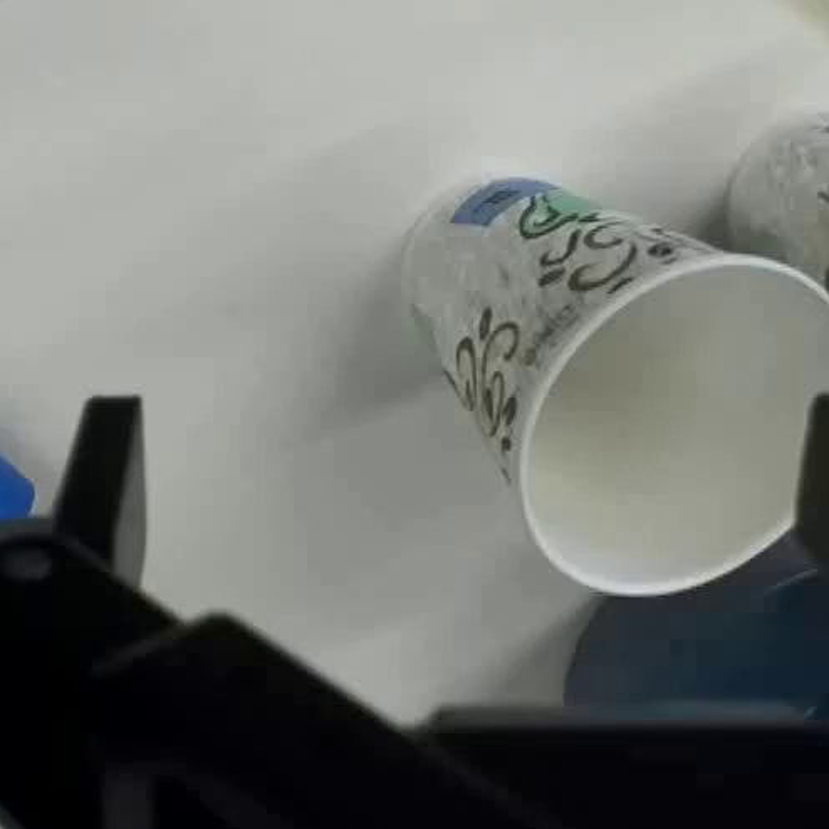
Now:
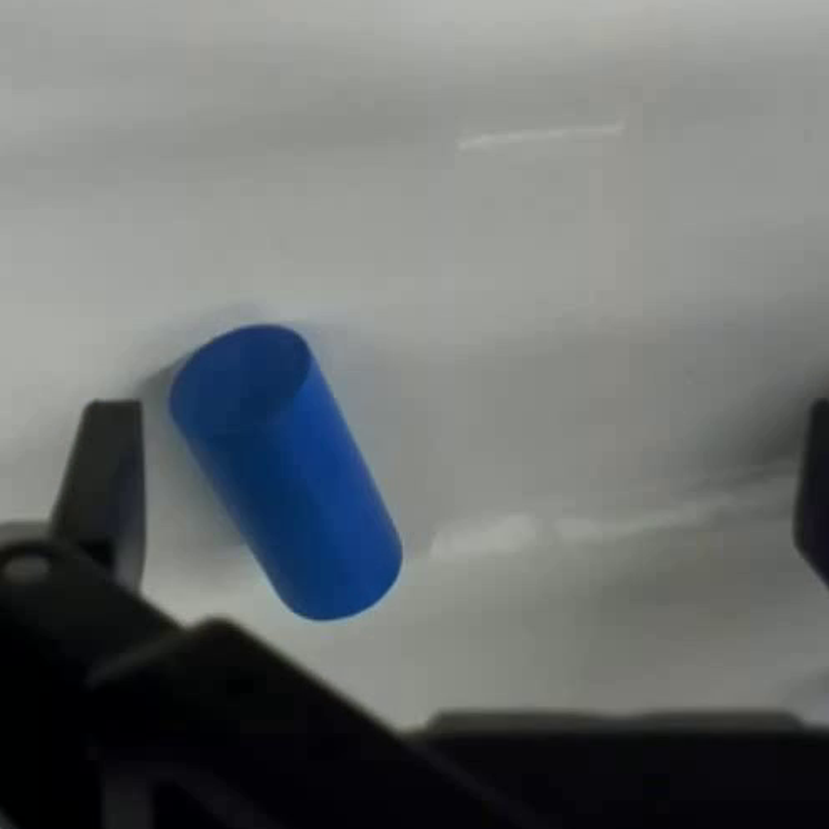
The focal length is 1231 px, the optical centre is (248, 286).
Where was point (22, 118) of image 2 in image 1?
out of view
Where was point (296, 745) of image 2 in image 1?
on the gripper
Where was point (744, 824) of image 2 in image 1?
on the gripper
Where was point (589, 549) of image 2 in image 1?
[247, 471]
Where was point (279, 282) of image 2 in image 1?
out of view
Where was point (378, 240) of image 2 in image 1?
out of view
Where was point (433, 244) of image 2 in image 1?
out of view
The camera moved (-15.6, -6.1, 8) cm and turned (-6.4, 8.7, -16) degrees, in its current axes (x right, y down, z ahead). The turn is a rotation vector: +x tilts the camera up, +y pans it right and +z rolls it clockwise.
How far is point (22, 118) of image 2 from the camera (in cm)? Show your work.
In image 1: out of view, so can't triangulate
Depth by eye ≈ 21.3 cm
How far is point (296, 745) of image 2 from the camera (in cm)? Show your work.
In image 1: it moves with the camera, so can't triangulate
Depth by eye ≈ 8.5 cm
